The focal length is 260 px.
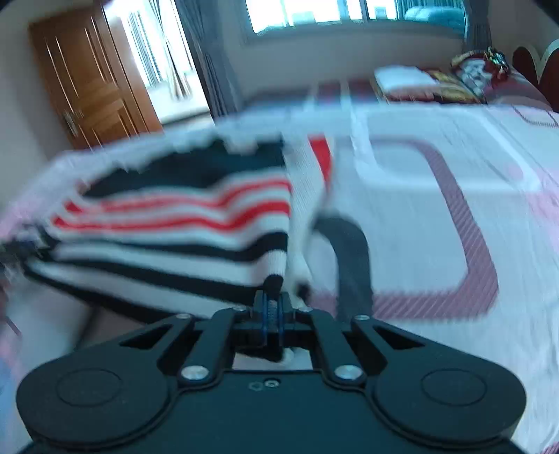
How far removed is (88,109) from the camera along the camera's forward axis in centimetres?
142.5

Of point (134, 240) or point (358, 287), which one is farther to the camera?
point (134, 240)

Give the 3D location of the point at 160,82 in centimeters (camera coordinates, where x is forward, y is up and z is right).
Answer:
(299.6, 225.4, -166.8)

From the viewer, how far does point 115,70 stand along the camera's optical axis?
1559 millimetres

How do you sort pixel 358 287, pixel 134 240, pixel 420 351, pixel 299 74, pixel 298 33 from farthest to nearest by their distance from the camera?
pixel 299 74 > pixel 298 33 > pixel 134 240 > pixel 358 287 > pixel 420 351

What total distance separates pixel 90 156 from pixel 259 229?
2.198 ft

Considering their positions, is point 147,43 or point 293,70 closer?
point 293,70

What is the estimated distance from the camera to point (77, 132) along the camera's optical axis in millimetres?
1385

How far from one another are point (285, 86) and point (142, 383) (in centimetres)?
194.8

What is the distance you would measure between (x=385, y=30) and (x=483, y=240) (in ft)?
6.013

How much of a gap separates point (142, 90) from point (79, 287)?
2462 millimetres

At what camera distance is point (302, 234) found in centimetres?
20.2

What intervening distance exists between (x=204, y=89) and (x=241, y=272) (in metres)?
1.923

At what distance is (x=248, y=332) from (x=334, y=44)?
1894 mm

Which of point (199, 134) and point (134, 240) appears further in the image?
point (199, 134)

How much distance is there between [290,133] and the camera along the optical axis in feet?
1.149

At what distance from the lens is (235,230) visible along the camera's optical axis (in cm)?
22.0

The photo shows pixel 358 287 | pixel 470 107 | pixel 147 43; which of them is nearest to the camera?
pixel 358 287

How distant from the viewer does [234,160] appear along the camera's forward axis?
31.8 centimetres

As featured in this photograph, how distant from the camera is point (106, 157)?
20.02 inches

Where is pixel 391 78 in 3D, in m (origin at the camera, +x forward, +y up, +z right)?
(1.024, 0.801, 0.586)

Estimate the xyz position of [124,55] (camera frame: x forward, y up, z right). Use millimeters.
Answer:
(1608, 1657, -1367)

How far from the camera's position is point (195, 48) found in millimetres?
1401
